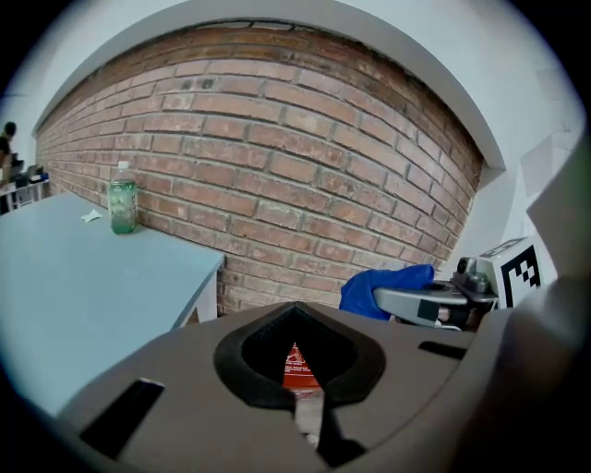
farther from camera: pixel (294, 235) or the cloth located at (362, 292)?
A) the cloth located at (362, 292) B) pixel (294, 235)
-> B
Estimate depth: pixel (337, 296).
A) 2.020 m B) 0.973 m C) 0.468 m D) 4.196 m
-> C
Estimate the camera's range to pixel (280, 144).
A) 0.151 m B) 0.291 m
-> B
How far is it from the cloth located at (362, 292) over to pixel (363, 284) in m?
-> 0.011 m
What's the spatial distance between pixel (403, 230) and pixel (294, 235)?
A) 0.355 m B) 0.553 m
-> A
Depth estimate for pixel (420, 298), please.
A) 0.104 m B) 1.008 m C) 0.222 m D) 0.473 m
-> A
